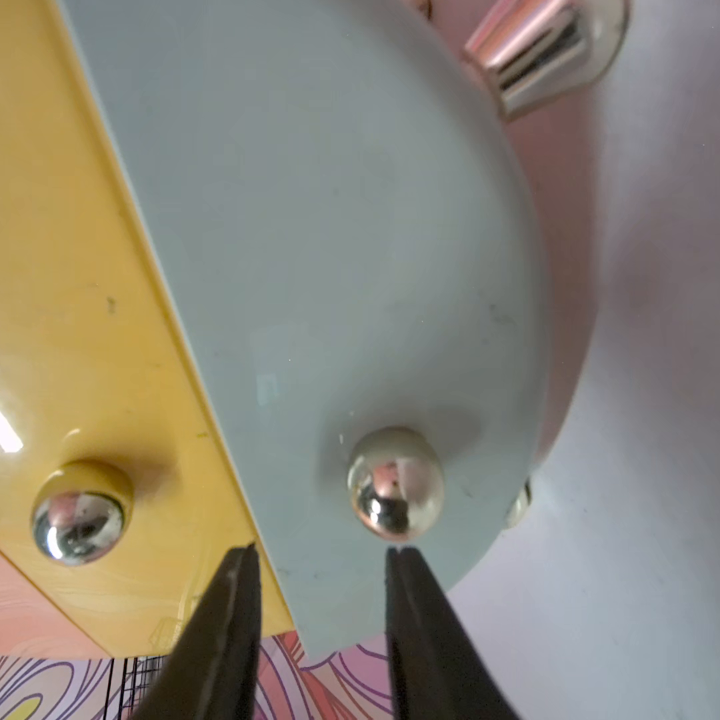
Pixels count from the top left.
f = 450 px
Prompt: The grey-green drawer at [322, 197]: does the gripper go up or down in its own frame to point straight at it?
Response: Go up.

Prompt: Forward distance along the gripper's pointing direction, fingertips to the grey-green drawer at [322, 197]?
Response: Around 9 millimeters to go.

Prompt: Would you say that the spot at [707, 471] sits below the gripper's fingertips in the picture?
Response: No.

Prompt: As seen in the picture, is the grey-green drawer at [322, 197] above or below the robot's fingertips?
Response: In the picture, the grey-green drawer at [322, 197] is above the robot's fingertips.

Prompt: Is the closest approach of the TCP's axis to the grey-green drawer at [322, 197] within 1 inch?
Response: No

